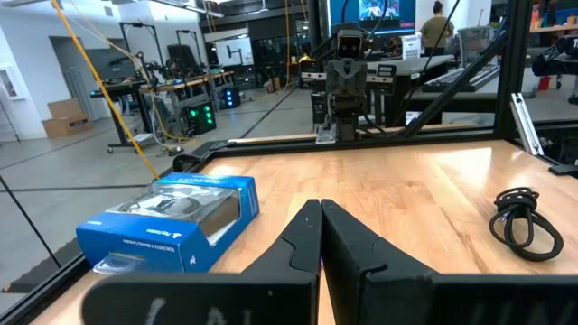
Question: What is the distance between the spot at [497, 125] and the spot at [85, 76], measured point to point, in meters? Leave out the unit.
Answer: 7.78

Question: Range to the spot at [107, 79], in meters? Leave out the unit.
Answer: 4.15

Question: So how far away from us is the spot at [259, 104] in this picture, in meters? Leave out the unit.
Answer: 6.70

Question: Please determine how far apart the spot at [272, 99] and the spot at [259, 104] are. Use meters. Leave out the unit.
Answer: 0.46

